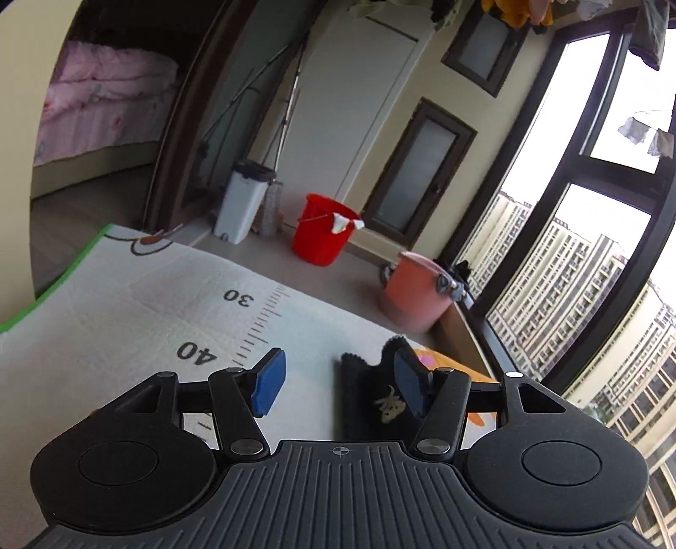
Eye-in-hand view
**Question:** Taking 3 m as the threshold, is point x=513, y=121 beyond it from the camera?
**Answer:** No.

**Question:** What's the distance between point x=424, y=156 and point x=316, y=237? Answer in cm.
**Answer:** 93.3 cm.

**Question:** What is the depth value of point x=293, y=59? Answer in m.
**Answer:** 1.584 m.

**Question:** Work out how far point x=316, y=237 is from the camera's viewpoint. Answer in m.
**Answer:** 1.686 m.

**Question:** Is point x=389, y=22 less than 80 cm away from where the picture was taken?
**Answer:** No.

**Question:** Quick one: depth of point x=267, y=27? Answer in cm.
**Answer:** 129.8 cm.

